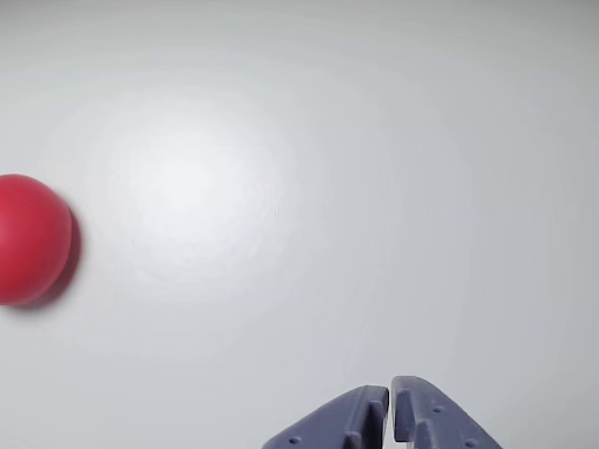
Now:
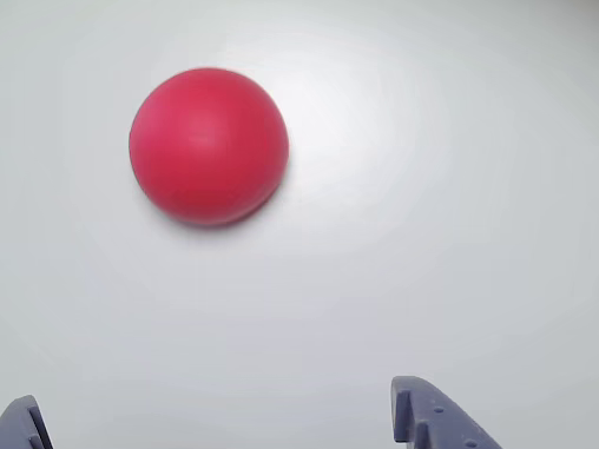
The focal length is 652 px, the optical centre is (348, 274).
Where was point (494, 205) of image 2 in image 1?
[254, 188]
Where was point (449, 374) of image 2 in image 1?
[275, 351]
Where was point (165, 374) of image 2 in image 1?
[55, 443]
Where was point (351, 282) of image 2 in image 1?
[160, 306]
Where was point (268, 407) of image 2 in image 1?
[139, 440]
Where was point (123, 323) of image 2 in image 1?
[11, 414]
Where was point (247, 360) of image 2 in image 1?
[107, 406]
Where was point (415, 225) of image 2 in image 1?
[192, 236]
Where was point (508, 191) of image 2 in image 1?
[262, 170]
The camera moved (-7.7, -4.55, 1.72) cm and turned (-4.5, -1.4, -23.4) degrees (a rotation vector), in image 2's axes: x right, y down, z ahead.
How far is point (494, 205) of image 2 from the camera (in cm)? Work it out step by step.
In image 1: (254, 188)
Lens distortion: small
With the camera's turn undone = (254, 188) rotated by (4.5, 1.4, 23.4) degrees = (321, 109)
Parallax in x = 321 - 494 = -173 px
Pixels from centre = 321 - 348 = -27 px
Depth = (focal length · move right - pixels from centre · move ahead) / parallax = (652 · (-7.7) - (-27) · 1.72) / (-173) = (-5020.4 - (-46.44)) / (-173) = -4973.96 / (-173) = 28.8 cm
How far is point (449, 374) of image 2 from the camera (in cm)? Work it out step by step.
In image 1: (275, 351)
Lens distortion: small
With the camera's turn undone = (275, 351) rotated by (4.5, 1.4, 23.4) degrees = (277, 269)
Parallax in x = 277 - 449 = -172 px
Pixels from centre = 277 - 348 = -71 px
Depth = (focal length · move right - pixels from centre · move ahead) / parallax = (652 · (-7.7) - (-71) · 1.72) / (-172) = (-5020.4 - (-122.12)) / (-172) = -4898.28 / (-172) = 28.5 cm
